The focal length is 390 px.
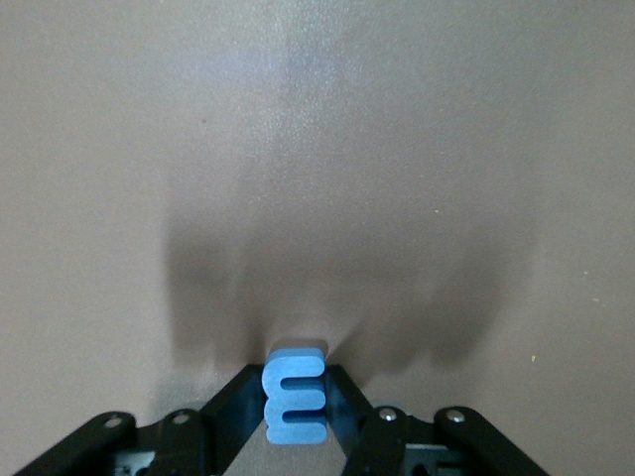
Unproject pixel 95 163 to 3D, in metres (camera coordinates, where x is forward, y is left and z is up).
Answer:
(0.141, 0.083, 0.028)

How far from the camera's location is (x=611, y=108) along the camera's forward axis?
0.137 metres

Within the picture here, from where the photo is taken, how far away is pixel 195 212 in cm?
14.3

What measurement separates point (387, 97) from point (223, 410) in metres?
0.119

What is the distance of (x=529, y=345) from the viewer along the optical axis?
15.0 centimetres

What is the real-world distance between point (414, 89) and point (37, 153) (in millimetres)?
140

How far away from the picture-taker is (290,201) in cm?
14.2

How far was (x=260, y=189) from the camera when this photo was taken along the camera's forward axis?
14.2 centimetres

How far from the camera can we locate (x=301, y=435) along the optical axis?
144 millimetres

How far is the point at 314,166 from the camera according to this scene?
0.141 m

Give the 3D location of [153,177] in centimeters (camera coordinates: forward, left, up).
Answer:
(14.1, 6.1, 2.3)

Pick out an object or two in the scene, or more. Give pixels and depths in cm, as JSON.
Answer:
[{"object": "small blue letter", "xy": [295, 397], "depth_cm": 14.2}]

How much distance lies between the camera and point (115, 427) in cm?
10.3

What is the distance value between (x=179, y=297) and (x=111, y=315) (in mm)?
28

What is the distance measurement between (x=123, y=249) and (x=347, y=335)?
9.2cm
